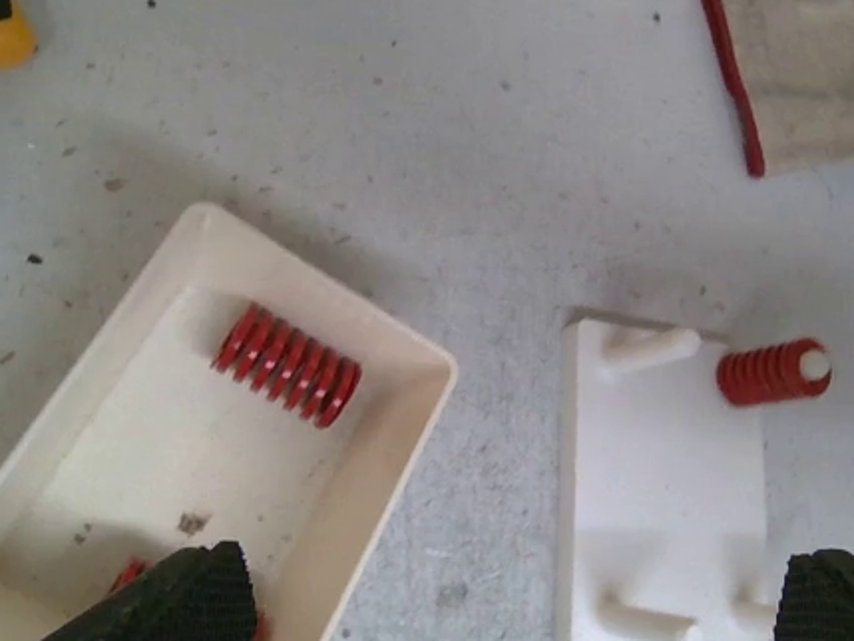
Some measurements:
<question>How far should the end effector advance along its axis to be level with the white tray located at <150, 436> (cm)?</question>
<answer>17.2</answer>
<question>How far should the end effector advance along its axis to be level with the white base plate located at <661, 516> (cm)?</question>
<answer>23.1</answer>
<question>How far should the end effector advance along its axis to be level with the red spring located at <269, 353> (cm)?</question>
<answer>18.7</answer>
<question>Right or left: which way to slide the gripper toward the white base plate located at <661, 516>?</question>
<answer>right</answer>
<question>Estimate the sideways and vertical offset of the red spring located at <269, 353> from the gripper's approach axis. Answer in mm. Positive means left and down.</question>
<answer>[97, 66]</answer>
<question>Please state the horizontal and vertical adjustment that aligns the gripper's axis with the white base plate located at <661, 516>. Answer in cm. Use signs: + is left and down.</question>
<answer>[-6.7, 17.8]</answer>
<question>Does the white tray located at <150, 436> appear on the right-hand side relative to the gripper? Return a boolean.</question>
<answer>false</answer>
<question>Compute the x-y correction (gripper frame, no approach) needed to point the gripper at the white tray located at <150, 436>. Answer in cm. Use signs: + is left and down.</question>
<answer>[14.2, 9.4]</answer>
